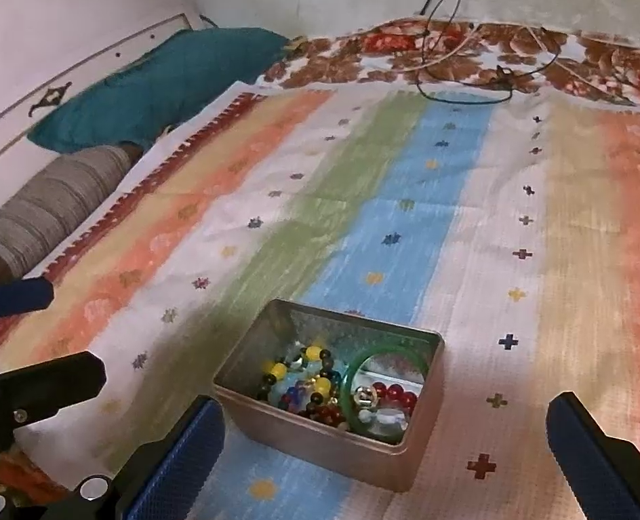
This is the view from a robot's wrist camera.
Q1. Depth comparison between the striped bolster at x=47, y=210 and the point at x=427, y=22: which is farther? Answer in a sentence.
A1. I think the point at x=427, y=22.

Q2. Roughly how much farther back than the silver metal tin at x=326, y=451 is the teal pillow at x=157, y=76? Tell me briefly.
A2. 63.7 cm behind.

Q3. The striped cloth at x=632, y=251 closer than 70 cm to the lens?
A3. Yes

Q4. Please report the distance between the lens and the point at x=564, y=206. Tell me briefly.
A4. Close to 42.3 cm.

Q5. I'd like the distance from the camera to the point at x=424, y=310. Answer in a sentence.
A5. The depth is 36.5 cm.

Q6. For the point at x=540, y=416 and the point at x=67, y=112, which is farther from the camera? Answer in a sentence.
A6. I'd go with the point at x=67, y=112.

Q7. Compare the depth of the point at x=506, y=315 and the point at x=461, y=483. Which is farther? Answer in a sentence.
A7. The point at x=506, y=315 is the farther one.

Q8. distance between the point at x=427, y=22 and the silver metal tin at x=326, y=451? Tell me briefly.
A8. Just about 105.6 cm.

